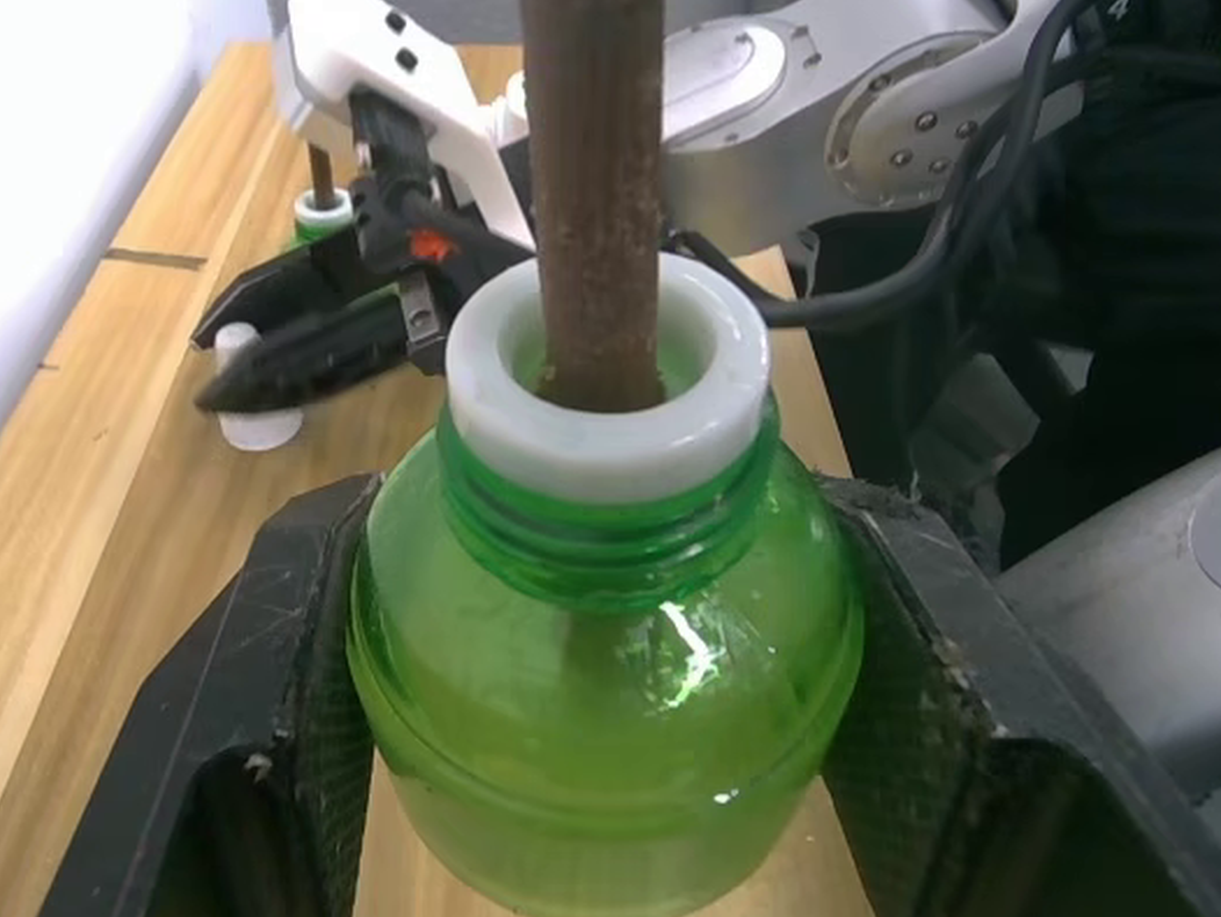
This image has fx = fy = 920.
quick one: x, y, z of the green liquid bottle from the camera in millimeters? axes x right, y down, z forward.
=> 7, 13, 64
